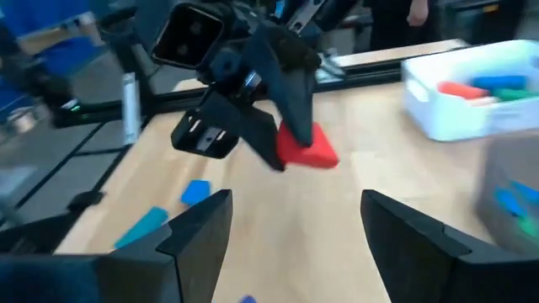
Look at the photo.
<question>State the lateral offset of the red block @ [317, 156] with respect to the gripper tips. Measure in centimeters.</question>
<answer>About 1.7 centimeters to the right.</answer>
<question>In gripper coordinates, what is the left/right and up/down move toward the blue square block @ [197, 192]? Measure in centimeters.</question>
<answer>You'd move 11.4 centimeters to the left and 13.2 centimeters down.</answer>
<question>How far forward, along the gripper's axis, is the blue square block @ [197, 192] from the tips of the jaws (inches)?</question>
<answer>Looks like 9.6 inches.</answer>
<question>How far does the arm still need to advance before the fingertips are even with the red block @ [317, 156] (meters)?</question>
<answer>0.057 meters forward.</answer>
